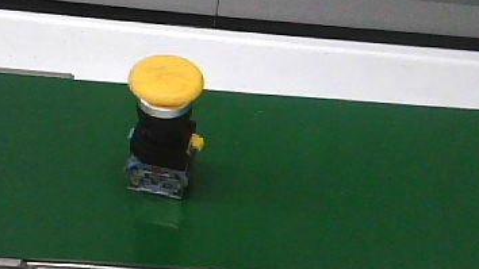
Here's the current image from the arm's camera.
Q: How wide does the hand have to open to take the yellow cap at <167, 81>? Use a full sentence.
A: The width of the yellow cap at <167, 81> is 3.7 centimetres.
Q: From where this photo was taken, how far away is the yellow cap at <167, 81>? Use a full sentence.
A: From the lens, the yellow cap at <167, 81> is about 32.4 centimetres away.
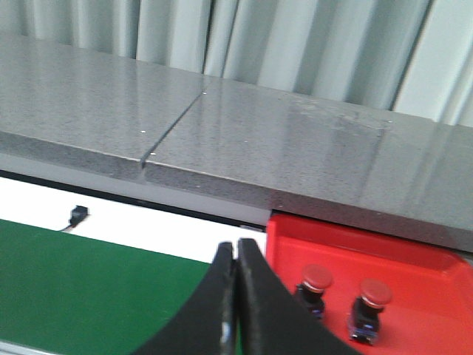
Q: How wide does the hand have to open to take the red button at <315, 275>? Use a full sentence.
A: The width of the red button at <315, 275> is 3.5 centimetres.
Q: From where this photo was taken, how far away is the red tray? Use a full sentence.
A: From the lens, the red tray is about 49.9 centimetres away.
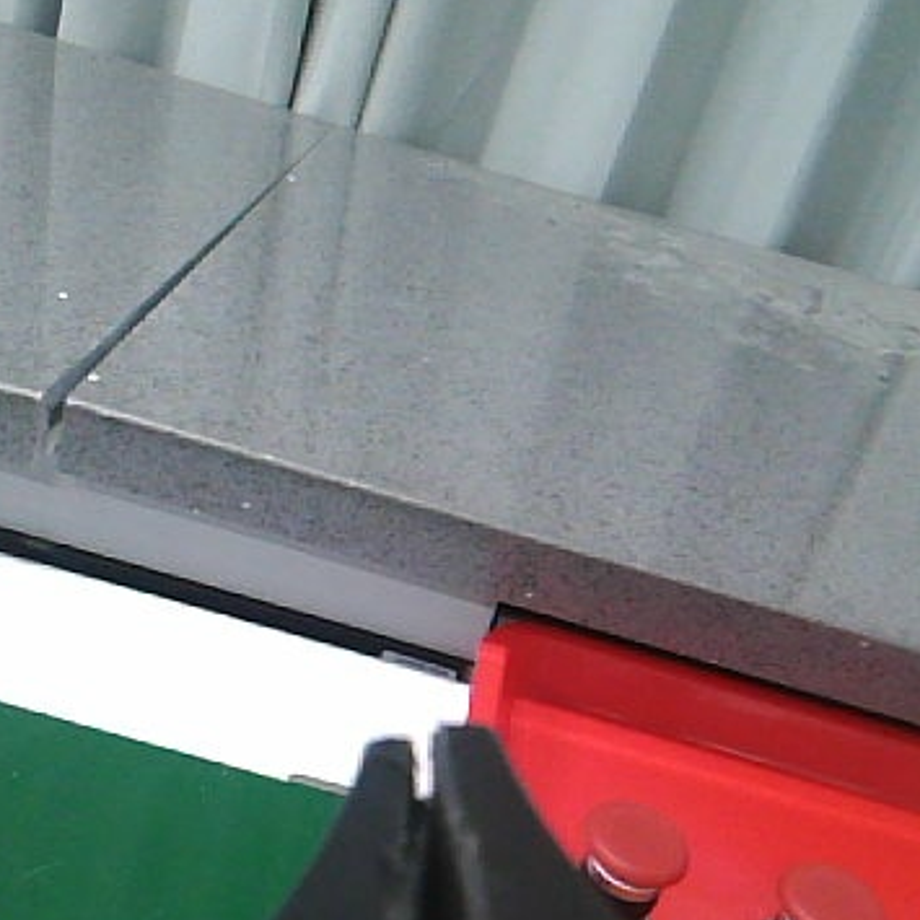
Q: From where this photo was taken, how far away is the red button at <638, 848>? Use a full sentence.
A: From the lens, the red button at <638, 848> is about 45.1 centimetres away.
